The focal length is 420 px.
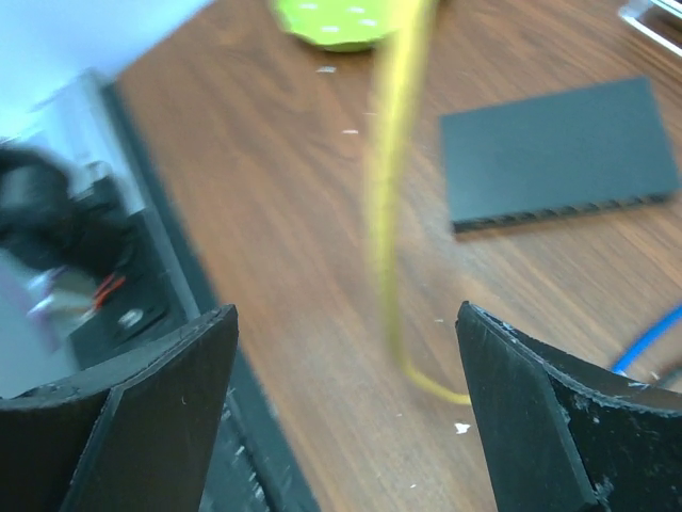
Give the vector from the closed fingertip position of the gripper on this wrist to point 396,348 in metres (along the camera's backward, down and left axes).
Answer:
(-0.183, 0.050, -0.039)

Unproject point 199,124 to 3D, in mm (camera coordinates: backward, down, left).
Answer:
(-479, -159, 172)

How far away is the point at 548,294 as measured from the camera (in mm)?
311

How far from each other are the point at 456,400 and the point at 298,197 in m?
0.23

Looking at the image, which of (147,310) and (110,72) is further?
(110,72)

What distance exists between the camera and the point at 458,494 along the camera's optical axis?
0.29 meters

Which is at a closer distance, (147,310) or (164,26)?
(147,310)

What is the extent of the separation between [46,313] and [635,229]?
0.56 meters

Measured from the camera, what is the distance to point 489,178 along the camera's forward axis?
32.6 centimetres

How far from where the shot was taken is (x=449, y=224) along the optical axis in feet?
1.15

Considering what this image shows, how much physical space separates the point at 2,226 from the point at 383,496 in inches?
13.59

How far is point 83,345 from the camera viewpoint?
0.42 m

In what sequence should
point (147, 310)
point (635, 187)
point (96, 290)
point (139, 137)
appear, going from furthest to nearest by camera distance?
point (139, 137) > point (96, 290) > point (147, 310) > point (635, 187)

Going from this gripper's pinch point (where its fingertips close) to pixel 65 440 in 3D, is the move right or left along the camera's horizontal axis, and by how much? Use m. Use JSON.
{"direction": "left", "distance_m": 0.040}

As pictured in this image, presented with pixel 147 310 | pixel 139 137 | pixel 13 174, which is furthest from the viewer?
pixel 139 137

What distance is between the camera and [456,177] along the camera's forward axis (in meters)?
0.34

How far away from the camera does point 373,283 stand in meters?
0.35

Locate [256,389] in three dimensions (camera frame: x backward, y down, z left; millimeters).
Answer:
(-357, 108, 80)

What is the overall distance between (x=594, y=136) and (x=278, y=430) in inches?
13.21

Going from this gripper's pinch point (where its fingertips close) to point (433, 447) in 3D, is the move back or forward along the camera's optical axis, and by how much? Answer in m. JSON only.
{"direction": "forward", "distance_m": 0.153}

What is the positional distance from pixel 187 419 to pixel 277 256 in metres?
0.29

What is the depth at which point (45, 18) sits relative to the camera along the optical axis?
50.0 centimetres

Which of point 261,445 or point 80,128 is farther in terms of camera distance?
point 80,128

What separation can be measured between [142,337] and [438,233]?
293 mm

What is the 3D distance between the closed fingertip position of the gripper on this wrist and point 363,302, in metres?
0.20

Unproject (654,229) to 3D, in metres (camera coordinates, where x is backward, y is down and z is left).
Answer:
(-0.302, -0.024, -0.223)

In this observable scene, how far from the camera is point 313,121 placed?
42.8 cm
